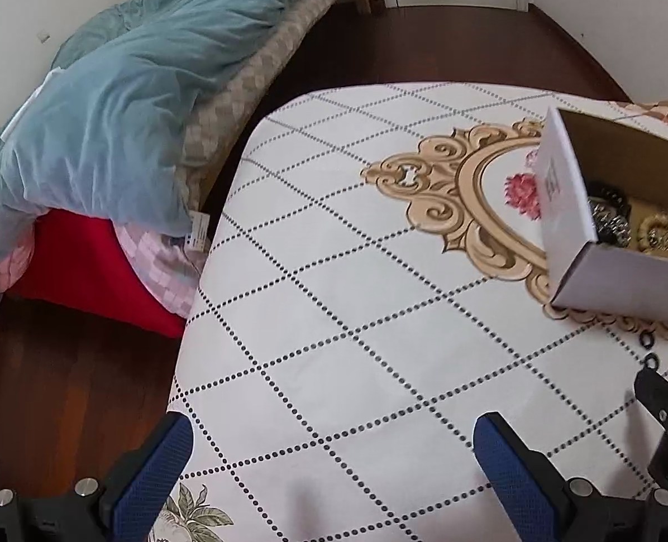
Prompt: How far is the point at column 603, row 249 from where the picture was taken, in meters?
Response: Around 0.126 meters.

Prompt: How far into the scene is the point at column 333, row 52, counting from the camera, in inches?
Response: 56.7 inches or so.

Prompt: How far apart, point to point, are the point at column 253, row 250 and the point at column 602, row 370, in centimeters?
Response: The distance is about 26.2 centimeters.

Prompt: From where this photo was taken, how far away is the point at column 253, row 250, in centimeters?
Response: Roughly 26.4 centimeters.

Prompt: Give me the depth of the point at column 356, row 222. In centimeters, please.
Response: It's about 25.3 centimeters away.

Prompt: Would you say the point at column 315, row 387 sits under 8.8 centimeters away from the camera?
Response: no

